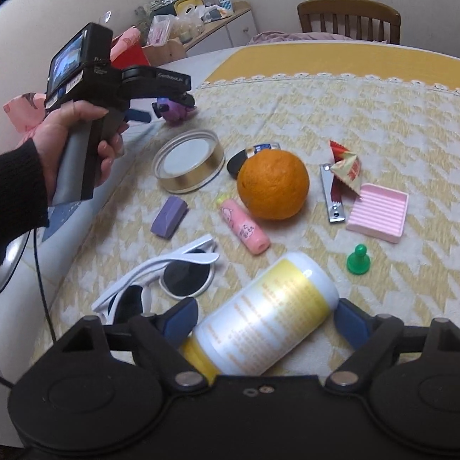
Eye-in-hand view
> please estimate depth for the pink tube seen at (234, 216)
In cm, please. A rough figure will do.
20 centimetres
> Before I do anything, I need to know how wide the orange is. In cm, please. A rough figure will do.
5 centimetres
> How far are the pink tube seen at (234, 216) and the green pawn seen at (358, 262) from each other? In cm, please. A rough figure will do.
10 centimetres
